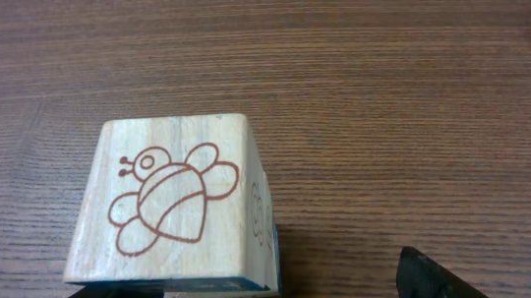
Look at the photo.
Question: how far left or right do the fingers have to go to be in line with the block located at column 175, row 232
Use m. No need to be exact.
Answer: Left: 0.02 m.

